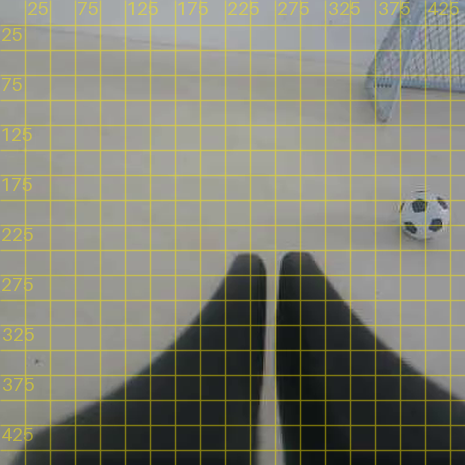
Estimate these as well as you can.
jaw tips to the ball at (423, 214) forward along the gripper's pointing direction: 11.0 inches
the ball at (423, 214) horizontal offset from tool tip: right 4.1 inches
